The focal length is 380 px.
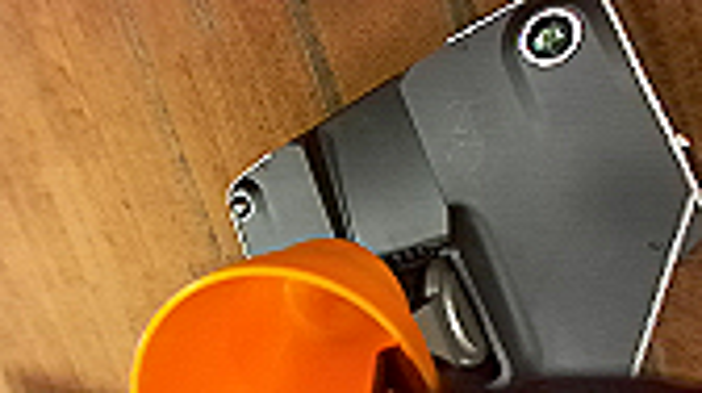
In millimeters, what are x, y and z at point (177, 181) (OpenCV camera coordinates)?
(-574, -48, 1258)

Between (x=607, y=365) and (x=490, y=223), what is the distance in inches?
7.54

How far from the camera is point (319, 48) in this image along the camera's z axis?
839 millimetres

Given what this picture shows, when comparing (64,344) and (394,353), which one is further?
(64,344)

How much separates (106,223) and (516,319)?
1693 millimetres

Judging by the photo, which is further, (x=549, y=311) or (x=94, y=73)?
(x=94, y=73)

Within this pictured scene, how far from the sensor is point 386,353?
127 mm

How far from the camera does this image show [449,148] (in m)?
0.464

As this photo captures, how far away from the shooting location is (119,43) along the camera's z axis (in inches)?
48.12

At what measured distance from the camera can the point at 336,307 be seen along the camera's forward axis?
0.173m

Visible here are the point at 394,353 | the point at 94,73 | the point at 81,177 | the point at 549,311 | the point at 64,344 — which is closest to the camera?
the point at 394,353

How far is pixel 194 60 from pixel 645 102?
3.434ft

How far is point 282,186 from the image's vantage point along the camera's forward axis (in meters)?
0.642

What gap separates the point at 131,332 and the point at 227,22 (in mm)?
1508

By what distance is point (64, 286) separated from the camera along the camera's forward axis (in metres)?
2.057

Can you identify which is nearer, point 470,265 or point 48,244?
point 470,265

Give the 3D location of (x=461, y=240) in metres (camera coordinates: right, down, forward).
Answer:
(0.131, 0.052, 0.445)

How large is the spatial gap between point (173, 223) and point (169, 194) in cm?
11.0

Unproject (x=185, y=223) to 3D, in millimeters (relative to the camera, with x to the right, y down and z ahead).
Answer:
(-563, 94, 1296)

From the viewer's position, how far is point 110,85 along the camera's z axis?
131.3 cm

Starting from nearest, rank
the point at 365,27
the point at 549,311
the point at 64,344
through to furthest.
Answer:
the point at 549,311, the point at 365,27, the point at 64,344

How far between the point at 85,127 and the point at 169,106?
56.1 cm

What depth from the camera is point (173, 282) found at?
1.447 metres
